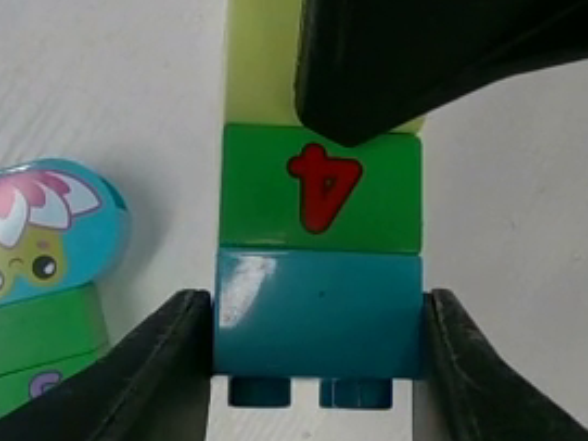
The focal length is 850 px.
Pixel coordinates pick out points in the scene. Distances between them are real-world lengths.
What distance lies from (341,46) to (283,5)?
0.022 metres

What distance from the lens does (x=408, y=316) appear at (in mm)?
126

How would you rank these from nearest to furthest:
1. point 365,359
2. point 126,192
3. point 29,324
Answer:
point 365,359 < point 29,324 < point 126,192

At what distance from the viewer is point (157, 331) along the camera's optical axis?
125 mm

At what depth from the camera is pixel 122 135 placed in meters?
0.280

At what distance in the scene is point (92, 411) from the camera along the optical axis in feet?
0.307

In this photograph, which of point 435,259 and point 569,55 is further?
point 435,259

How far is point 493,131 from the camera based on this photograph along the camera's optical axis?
28.9 centimetres

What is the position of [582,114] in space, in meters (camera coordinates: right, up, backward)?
(0.101, 0.037, -0.292)

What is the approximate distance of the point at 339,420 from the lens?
28.1 centimetres

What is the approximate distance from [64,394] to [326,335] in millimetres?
41

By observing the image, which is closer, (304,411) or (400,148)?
(400,148)

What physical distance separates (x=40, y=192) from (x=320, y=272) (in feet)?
0.469

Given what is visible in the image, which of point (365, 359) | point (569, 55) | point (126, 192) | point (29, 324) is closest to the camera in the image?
point (569, 55)

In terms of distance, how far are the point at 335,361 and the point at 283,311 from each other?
0.011 meters

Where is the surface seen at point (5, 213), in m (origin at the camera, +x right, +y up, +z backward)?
(-0.082, 0.002, -0.245)

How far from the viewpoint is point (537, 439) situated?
0.274ft

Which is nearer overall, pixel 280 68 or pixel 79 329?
pixel 280 68

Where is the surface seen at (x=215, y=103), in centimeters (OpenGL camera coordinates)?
(-2.6, 3.9, -28.2)

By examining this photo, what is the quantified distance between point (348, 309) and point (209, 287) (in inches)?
6.24

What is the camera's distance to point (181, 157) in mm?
281

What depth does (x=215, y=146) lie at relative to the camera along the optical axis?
0.925 ft
